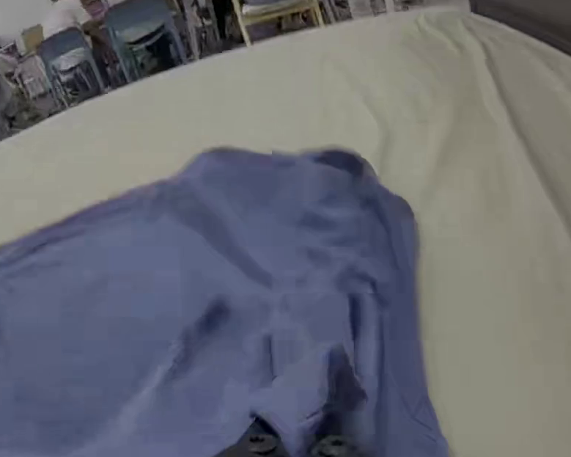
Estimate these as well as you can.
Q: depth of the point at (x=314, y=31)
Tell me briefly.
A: About 111.6cm from the camera.
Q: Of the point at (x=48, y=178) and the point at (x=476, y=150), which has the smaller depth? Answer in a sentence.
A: The nearer one is the point at (x=476, y=150).
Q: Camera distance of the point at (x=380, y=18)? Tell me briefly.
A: Roughly 107.7cm.
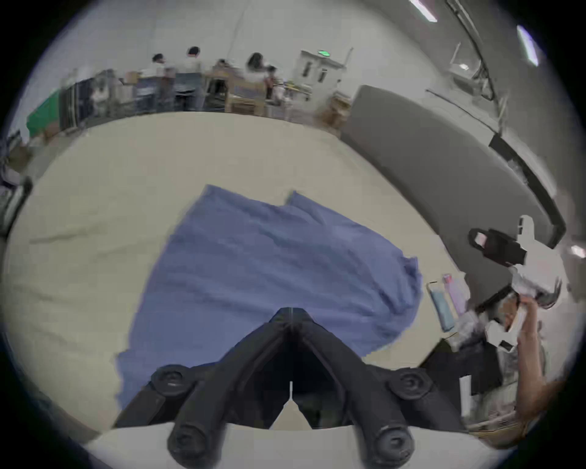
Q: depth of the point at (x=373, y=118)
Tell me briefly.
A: About 98.2cm from the camera.
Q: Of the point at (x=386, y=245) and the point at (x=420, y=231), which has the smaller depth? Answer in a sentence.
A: The nearer one is the point at (x=386, y=245).
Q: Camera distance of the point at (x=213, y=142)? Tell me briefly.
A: Roughly 61.4cm.
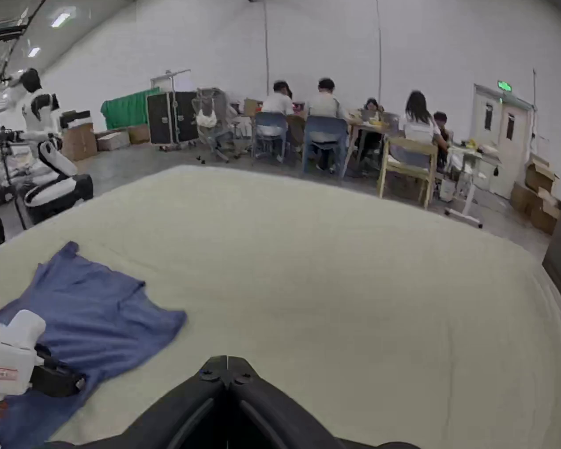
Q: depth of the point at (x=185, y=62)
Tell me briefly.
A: About 612.5cm from the camera.
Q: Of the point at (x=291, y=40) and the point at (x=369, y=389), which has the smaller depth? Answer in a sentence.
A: The nearer one is the point at (x=369, y=389).
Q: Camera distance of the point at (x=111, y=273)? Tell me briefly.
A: Roughly 47.0cm.
